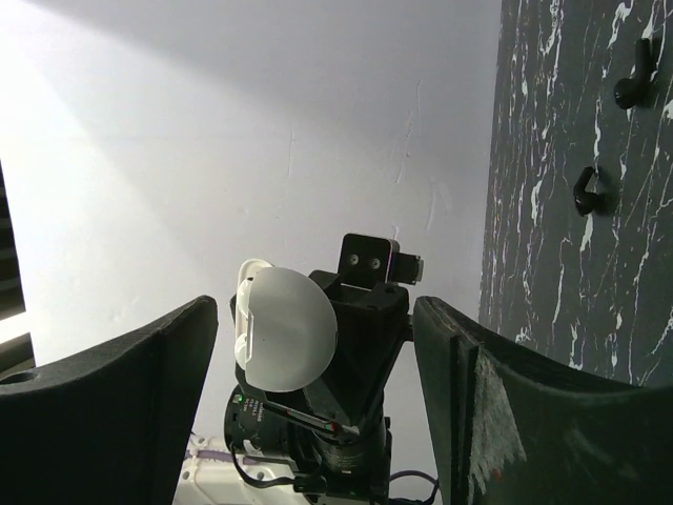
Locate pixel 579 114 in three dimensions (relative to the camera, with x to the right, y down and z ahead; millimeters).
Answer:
(171, -100, 289)

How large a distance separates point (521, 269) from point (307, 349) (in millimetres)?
341

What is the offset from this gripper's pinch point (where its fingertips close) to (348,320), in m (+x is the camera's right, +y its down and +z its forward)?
(0.014, 0.017, 0.072)

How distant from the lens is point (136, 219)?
2.603 feet

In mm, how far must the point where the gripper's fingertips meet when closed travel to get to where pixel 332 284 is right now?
130

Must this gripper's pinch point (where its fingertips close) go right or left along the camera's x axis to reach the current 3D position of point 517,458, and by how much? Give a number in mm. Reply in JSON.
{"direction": "right", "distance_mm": 39}

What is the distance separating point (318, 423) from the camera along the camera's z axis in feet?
0.742

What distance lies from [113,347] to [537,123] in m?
0.406

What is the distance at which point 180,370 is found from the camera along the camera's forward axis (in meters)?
0.110

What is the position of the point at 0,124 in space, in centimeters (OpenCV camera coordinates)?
(-65.8, -25.7, 80.0)

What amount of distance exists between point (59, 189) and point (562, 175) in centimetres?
87.7

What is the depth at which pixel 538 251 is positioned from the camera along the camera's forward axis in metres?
0.369

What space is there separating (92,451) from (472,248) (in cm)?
67.3

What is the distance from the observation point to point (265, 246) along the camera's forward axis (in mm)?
756

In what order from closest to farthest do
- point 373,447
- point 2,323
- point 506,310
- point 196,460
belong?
point 373,447 < point 196,460 < point 506,310 < point 2,323

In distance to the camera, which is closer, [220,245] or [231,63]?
[231,63]

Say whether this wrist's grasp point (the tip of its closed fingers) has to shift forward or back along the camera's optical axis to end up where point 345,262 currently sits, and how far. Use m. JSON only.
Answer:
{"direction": "forward", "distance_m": 0.174}

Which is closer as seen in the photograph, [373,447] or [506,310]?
[373,447]

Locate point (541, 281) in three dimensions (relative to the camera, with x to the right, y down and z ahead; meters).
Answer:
(0.178, 0.022, 0.359)

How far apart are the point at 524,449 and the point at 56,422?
0.072m

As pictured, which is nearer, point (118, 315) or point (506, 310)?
point (506, 310)

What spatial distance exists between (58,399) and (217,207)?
72.8 cm

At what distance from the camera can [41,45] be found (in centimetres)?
75.0

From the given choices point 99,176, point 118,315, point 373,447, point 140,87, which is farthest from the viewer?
point 118,315

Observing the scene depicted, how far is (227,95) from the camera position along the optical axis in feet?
2.325

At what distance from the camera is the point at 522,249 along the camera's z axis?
1.397ft

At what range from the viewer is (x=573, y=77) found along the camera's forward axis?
303 millimetres
